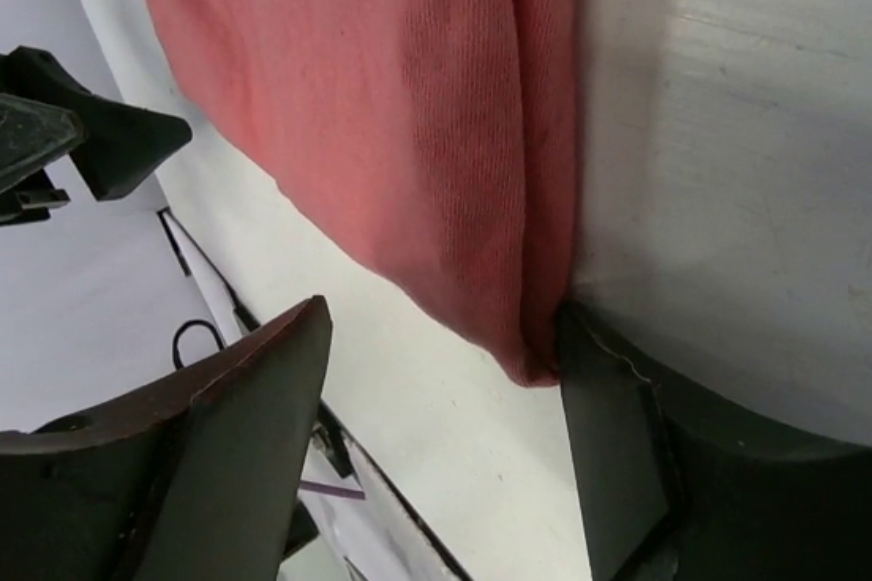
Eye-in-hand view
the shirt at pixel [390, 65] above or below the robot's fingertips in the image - above
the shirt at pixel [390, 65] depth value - 115 mm
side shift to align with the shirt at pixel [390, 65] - 8 mm to the left
